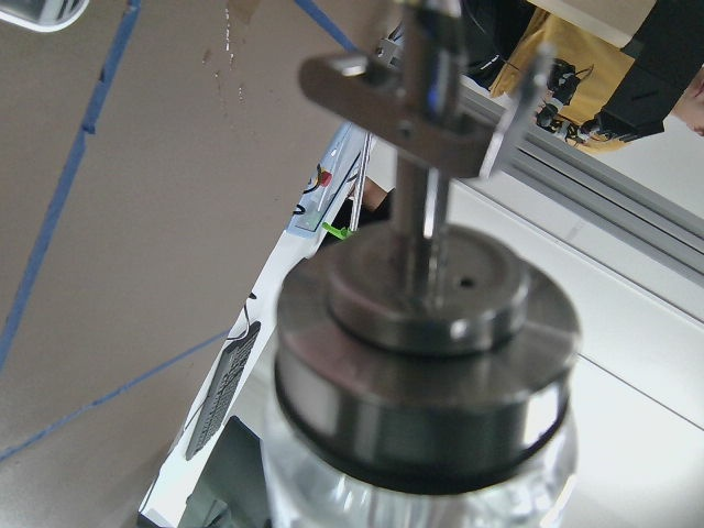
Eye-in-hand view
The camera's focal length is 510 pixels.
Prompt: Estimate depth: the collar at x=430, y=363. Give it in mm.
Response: Approx. 148 mm

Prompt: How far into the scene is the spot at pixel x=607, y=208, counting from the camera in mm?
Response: Approx. 548 mm

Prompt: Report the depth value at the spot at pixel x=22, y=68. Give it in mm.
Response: Approx. 224 mm

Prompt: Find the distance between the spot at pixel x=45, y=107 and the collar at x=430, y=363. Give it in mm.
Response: Approx. 223 mm

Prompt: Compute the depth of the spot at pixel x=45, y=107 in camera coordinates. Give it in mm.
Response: Approx. 245 mm

